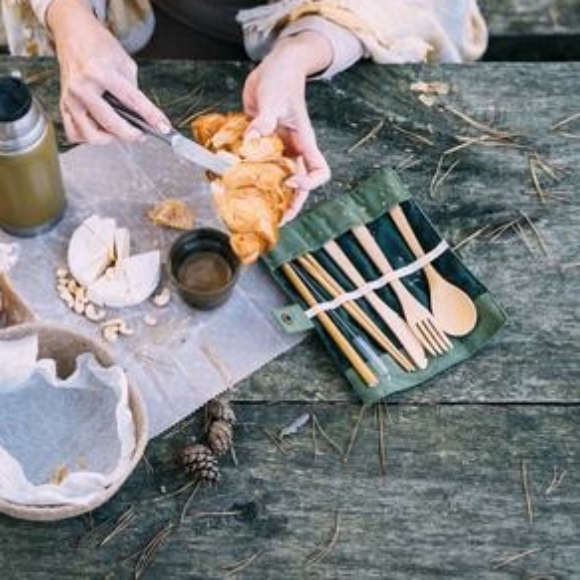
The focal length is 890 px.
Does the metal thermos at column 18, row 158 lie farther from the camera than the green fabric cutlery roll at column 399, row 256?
Nope.
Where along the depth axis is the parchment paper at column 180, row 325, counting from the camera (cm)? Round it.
Looks like 99 cm.
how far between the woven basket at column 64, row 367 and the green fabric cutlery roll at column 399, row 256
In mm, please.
Roughly 402 mm.
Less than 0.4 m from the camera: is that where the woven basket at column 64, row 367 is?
Nope.
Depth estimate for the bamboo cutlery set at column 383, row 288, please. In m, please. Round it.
I'd say 1.01 m.
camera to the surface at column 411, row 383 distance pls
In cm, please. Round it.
That's 96 cm.
